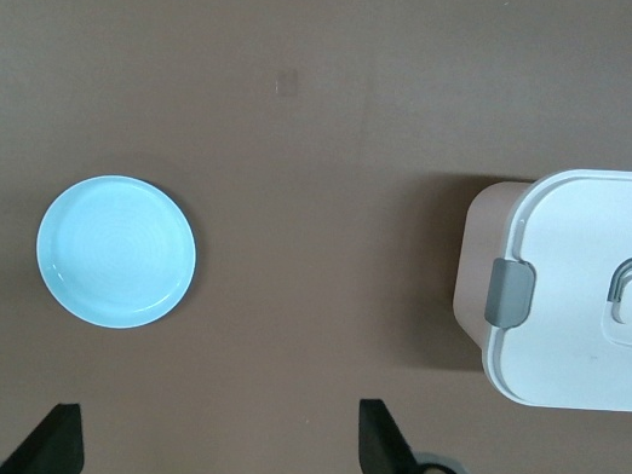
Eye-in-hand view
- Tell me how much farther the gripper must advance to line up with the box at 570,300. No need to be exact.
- 273 millimetres
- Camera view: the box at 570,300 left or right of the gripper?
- Right
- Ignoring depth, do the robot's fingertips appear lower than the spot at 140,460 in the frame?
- No
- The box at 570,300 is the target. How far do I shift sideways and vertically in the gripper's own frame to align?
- Right by 309 millimetres and down by 25 millimetres
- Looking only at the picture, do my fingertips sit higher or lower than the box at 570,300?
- Lower
